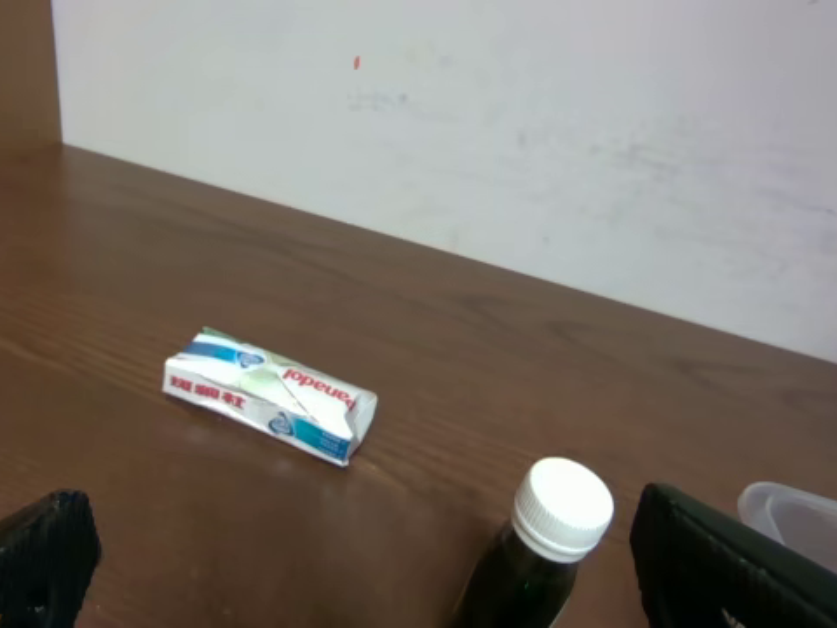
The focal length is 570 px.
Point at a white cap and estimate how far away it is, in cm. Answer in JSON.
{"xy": [562, 503], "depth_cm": 18.3}
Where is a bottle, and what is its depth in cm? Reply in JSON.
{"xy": [523, 576], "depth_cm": 19.1}
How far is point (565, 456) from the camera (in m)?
0.373
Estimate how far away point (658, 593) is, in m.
0.077
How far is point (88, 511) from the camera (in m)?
0.094
